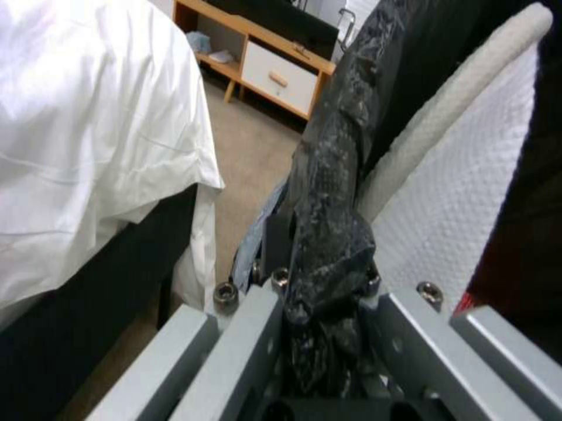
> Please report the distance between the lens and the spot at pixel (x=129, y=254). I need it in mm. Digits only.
415
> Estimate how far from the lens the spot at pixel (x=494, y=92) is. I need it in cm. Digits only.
11.4
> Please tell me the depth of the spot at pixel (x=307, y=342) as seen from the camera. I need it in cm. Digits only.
8.7
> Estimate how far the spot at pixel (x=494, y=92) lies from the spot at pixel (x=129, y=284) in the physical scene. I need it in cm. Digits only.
47.6
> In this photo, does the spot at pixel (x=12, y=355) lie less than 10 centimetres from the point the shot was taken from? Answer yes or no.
no
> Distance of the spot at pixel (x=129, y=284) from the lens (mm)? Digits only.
442
